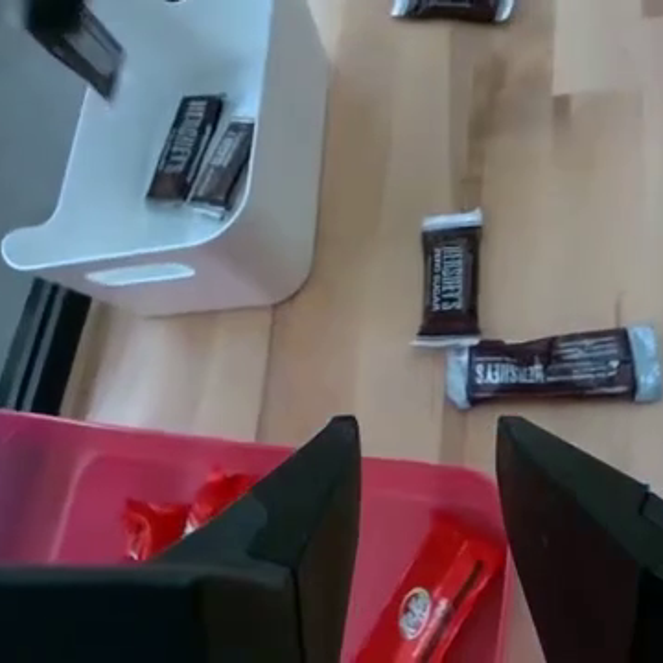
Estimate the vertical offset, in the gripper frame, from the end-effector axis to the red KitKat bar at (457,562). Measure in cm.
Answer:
It's 11.0 cm down.
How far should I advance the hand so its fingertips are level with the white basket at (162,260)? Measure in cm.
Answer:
Looks like 16.2 cm.
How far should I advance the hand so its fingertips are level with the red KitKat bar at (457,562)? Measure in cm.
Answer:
Looks like 9.6 cm.
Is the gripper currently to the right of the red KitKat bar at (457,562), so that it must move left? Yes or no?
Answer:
No.
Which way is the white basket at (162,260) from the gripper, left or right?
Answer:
Looks like left.
